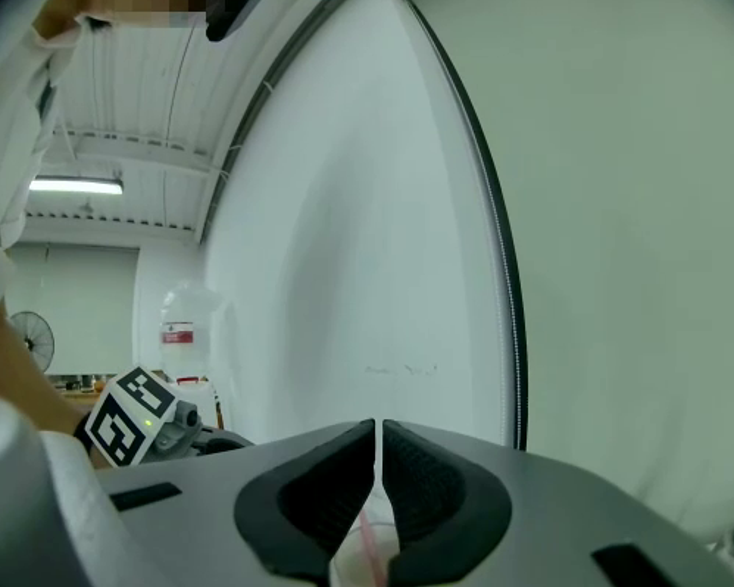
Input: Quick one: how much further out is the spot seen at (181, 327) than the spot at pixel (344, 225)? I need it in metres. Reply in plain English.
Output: Around 0.555 m deeper.
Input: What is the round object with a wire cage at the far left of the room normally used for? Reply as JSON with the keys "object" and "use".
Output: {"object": "fan", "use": "moving air to cool a room"}
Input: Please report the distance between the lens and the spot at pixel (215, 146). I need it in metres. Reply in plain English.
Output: The depth is 1.783 m.
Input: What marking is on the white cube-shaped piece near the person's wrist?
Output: It has black-and-white square marker patterns printed on its faces.
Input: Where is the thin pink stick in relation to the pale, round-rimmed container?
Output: Inside the container
